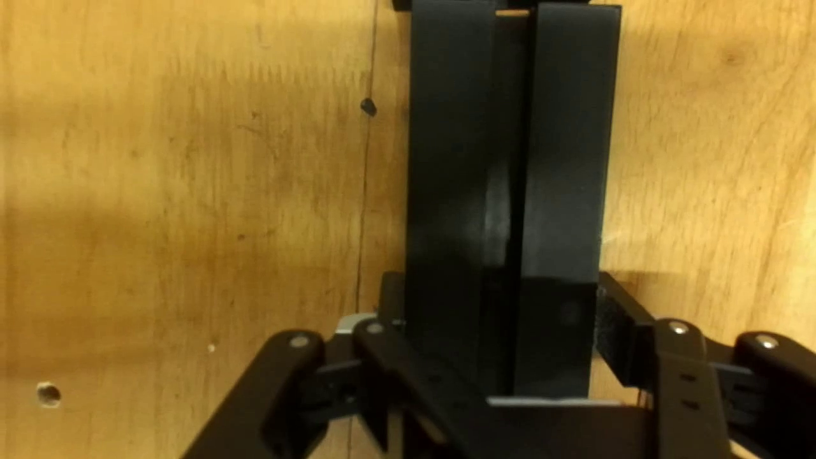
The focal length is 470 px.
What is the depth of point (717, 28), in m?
0.155
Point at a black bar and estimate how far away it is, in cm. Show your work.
Pixel: (576, 27)
Edges: (525, 197), (603, 203)
Size in the image = sqrt((603 - 525)**2 + (203 - 197)**2) = 78 px
Actual size ~ 2.5 cm
Distance = focal length * actual size / size in the image = 470 * 2.5 / 78 = 15.1 cm
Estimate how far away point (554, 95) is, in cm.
14.4
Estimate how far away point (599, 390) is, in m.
0.174
